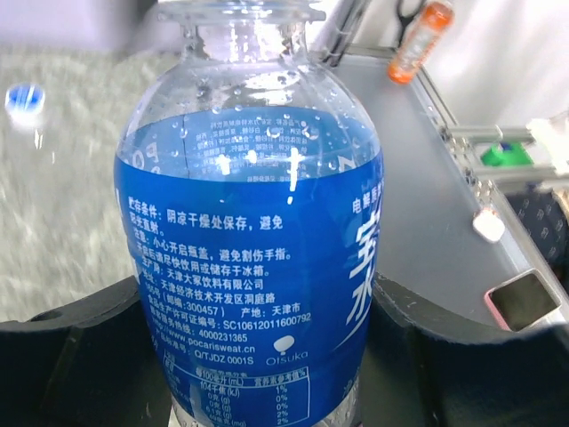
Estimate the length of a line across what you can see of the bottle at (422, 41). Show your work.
Actual span ≈ 5.7 cm
Endpoints: (410, 33), (431, 48)
Span in pixels = sqrt((431 - 410)^2 + (48 - 33)^2) = 26 px
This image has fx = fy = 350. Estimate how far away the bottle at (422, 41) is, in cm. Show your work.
Depth = focal length * actual span / span in pixels = 350 * 5.7 / 26 = 76.7 cm
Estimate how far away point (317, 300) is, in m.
0.07
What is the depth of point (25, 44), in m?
0.61
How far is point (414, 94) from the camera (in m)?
0.84
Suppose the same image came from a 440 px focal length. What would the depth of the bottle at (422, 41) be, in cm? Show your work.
Depth = focal length * actual span / span in pixels = 440 * 5.7 / 26 = 96.5 cm
